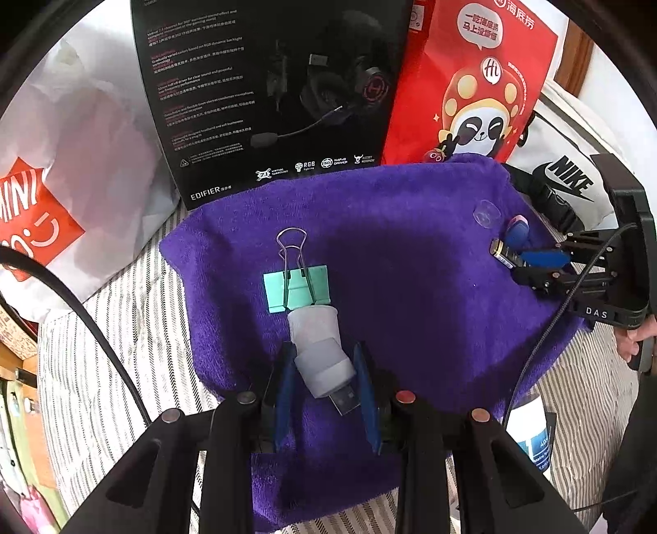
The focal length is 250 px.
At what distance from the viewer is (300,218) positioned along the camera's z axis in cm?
19.4

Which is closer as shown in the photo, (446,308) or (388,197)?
(446,308)

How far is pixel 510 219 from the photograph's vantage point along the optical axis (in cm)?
23.2

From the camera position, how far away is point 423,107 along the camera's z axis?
0.18m

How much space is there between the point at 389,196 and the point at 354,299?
0.11 m

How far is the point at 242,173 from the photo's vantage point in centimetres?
20.5

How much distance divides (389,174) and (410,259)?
0.259 feet

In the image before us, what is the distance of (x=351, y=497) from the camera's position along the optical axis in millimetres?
106

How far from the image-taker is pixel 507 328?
0.17 metres

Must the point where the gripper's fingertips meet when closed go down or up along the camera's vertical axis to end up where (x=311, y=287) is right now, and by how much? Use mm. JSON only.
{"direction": "up", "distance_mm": 33}

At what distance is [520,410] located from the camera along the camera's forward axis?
116 mm

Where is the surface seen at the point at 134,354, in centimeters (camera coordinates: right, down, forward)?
(-14.6, 5.3, 14.7)

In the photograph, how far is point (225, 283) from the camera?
0.15 metres

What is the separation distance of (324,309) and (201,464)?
0.383 feet

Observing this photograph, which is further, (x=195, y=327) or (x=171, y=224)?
(x=171, y=224)

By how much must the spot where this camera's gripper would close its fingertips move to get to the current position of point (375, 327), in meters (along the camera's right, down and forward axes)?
(0.035, -0.006, 0.035)

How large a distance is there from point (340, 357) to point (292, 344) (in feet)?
0.08

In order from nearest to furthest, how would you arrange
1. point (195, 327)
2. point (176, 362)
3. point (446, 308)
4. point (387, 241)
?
point (195, 327) → point (176, 362) → point (446, 308) → point (387, 241)

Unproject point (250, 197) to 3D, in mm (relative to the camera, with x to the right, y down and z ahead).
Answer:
(-55, -66, 176)

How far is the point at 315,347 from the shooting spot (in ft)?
0.36

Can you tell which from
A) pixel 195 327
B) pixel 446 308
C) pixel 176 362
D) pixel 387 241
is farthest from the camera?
pixel 387 241

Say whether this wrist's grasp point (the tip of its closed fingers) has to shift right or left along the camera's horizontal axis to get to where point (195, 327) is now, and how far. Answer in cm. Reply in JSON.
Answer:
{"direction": "left", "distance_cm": 7.2}

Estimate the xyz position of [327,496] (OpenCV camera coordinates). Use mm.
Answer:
(2, 121, 107)

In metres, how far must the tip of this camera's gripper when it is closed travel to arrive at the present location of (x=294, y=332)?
0.02

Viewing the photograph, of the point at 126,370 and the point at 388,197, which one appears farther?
the point at 388,197

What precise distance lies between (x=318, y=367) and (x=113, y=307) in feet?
0.63

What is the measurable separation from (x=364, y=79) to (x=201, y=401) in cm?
27.6
